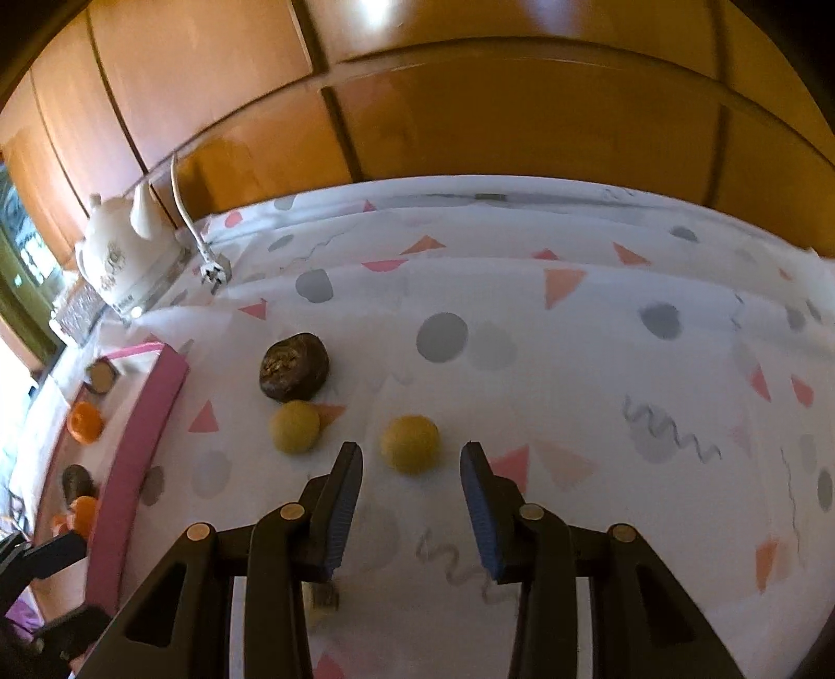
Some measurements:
Which side of the image, right or left, is farther from the pink-edged tray located at [137, 406]? Answer in JSON. Answer: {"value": "right"}
If you stood behind the camera looking the way it points, which hand would be on the side of the pink-edged tray located at [137, 406]: left or right? Answer in JSON. Answer: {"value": "left"}
